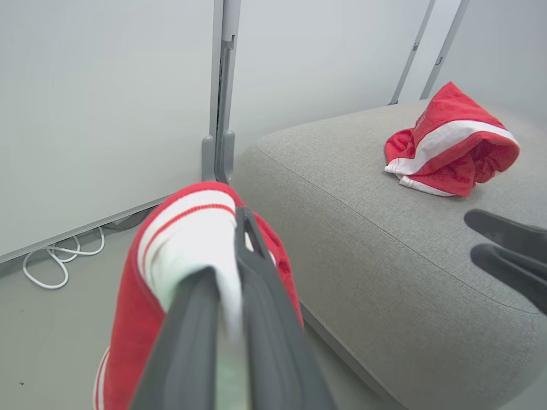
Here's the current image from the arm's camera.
Which one is more distant from the lens: the surface at <92, 108> or the crumpled red garment at pixel <448, 142>?
surface at <92, 108>
Which one is more distant from the lens: the surface at <433, 339> or the surface at <358, 38>?
surface at <358, 38>
Which one is more distant from the lens: the surface at <244, 42> or the surface at <354, 105>?
surface at <354, 105>
Which one is more distant from the lens: the surface at <128, 180> or the surface at <93, 157>?
surface at <128, 180>
